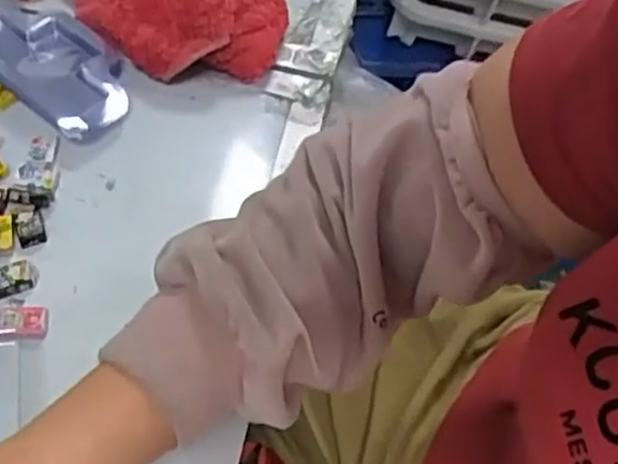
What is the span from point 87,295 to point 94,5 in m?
0.234

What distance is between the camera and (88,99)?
0.482 m

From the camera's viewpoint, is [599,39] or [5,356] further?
[5,356]

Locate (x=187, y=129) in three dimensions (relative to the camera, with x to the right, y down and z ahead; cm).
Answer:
(-8.6, -7.2, 50.8)

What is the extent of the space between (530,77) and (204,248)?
0.151m

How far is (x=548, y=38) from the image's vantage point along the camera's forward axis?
272mm

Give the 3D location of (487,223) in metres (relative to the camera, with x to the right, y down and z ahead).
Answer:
(0.068, -0.004, 0.296)

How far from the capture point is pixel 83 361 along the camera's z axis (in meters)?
0.399

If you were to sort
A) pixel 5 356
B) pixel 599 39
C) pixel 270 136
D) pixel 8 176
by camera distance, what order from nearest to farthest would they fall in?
pixel 599 39, pixel 5 356, pixel 8 176, pixel 270 136

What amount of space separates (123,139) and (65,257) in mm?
96

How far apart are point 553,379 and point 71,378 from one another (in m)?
0.247

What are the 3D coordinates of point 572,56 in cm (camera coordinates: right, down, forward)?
(8.7, -5.9, 25.8)

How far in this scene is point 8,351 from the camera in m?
0.390

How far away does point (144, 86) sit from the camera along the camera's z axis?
522 millimetres

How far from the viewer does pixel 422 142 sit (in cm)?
30.5

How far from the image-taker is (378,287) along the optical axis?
0.336 meters

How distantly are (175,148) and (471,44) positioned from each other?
535 millimetres

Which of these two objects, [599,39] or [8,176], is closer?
[599,39]

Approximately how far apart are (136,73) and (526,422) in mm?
356

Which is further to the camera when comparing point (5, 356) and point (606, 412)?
point (5, 356)

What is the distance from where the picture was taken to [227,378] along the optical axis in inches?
12.66

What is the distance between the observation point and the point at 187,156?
0.497m

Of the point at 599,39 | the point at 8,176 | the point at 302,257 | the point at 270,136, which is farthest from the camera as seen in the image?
the point at 270,136
